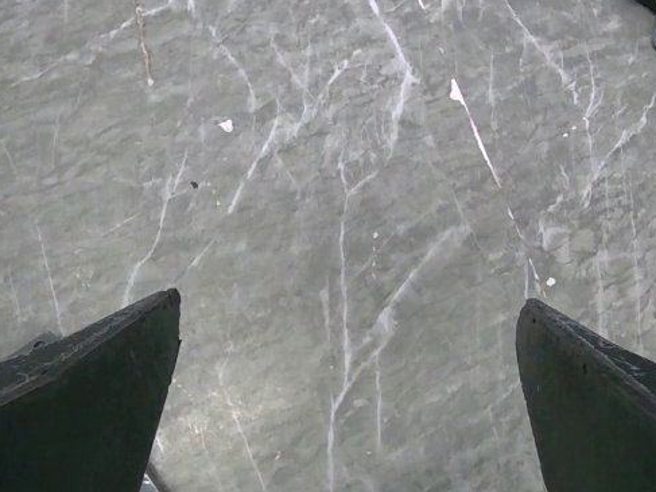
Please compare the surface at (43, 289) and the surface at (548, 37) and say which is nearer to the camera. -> The surface at (43, 289) is the nearer one.
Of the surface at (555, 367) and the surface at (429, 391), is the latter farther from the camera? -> Yes
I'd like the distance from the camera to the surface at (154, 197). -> Estimated at 410 millimetres.
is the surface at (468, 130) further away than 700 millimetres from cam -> No
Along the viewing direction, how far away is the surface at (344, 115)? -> Roughly 438 millimetres from the viewpoint.
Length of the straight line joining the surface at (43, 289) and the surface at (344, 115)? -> Around 238 millimetres.
